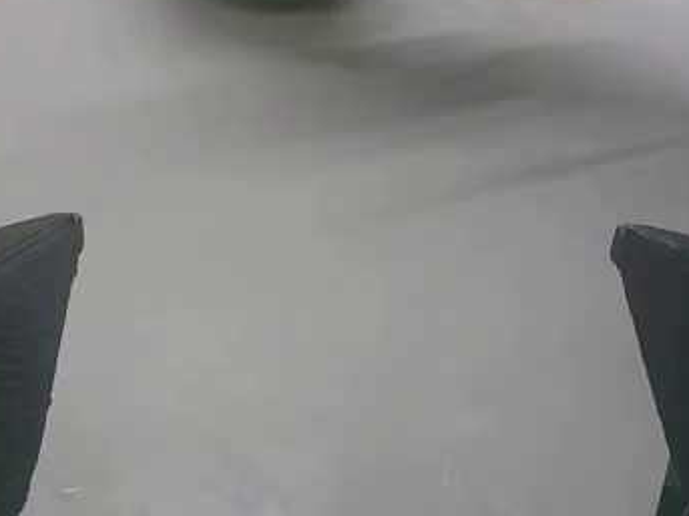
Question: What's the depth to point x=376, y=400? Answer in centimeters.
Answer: About 23.4 centimeters

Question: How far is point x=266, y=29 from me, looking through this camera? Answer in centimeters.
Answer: About 38.2 centimeters

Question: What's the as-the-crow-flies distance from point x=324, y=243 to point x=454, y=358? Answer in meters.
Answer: About 0.060 meters

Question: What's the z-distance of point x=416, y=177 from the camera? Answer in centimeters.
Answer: About 31.2 centimeters

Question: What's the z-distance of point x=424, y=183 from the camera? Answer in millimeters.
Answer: About 310 millimeters

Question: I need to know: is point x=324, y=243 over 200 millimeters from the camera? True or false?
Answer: True

